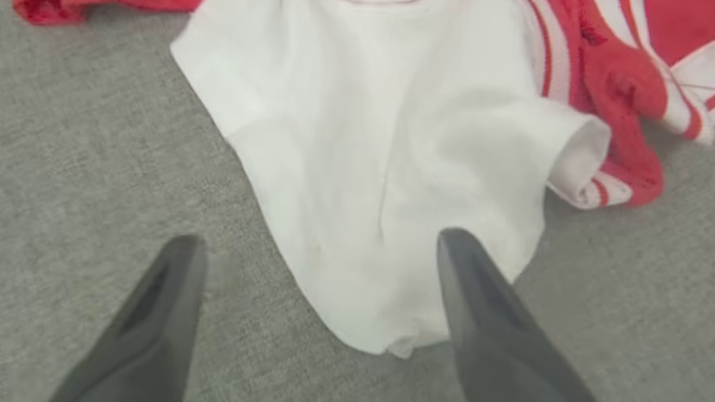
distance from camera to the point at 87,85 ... 17.8 cm
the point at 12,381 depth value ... 14.3 cm
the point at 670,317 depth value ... 16.2 cm
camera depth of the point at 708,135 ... 15.2 cm
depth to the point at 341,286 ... 15.1 cm
